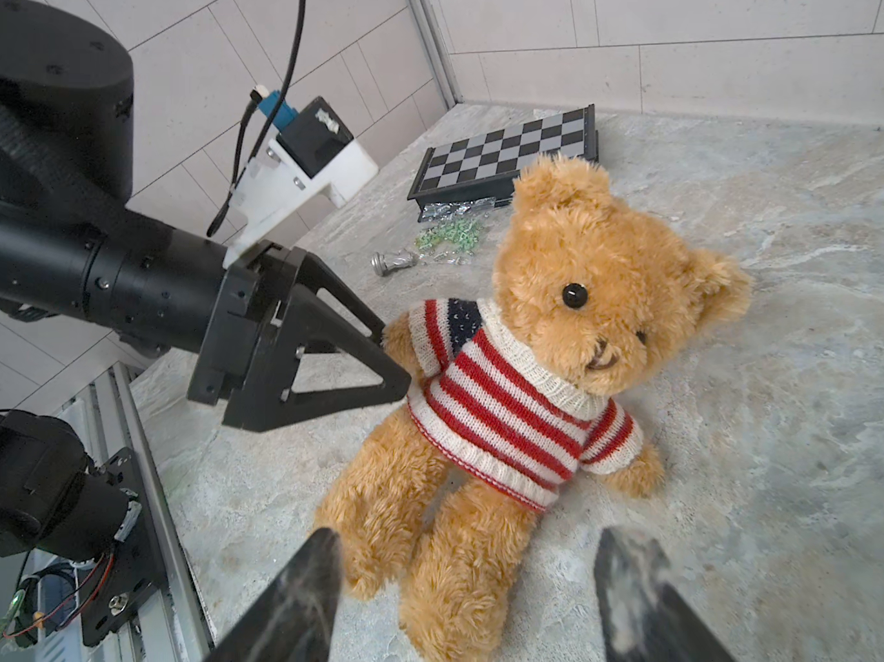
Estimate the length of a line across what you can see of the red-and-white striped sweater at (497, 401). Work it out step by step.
Physical size ≈ 13.4 cm
Opposite edges: (411, 331), (578, 467)
Size in the image = √((578 - 411)² + (467 - 331)²) = 215 px
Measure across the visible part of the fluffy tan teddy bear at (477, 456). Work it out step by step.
Physical size ≈ 25.9 cm
Opposite edges: (355, 596), (674, 233)
Size in the image = √((674 - 355)² + (596 - 233)²) = 483 px
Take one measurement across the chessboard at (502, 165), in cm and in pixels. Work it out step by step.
Physical size ≈ 25.2 cm
Opposite edges: (409, 192), (597, 139)
Size in the image = √((597 - 409)² + (192 - 139)²) = 195 px
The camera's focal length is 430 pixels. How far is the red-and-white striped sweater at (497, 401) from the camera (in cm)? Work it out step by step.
Depth = focal length × physical size / size in the image = 430 × 13.4 / 215 = 26.8 cm
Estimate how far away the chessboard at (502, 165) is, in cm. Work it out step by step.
Depth = focal length × physical size / size in the image = 430 × 25.2 / 195 = 55.6 cm
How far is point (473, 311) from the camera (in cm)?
29.1
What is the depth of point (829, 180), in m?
0.411
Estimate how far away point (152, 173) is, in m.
0.632
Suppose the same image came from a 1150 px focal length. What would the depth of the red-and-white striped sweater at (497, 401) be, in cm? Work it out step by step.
Depth = focal length × physical size / size in the image = 1150 × 13.4 / 215 = 71.7 cm
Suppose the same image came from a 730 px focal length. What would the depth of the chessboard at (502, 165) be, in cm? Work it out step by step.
Depth = focal length × physical size / size in the image = 730 × 25.2 / 195 = 94.3 cm
